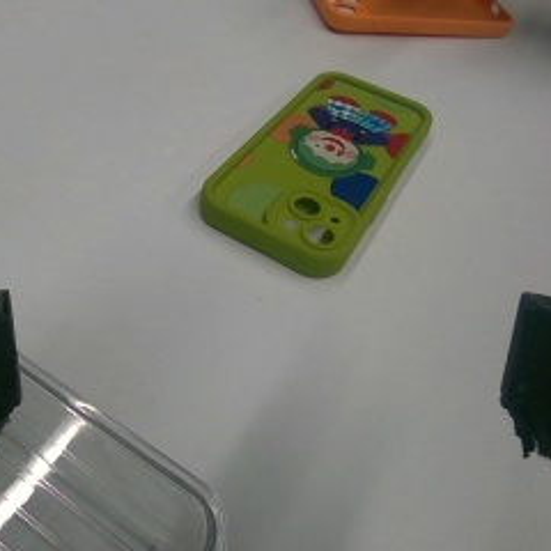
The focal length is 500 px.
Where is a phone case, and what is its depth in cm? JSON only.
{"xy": [295, 193], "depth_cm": 23.6}
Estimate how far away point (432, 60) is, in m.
0.357
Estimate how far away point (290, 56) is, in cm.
34.4
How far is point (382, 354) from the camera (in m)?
0.197
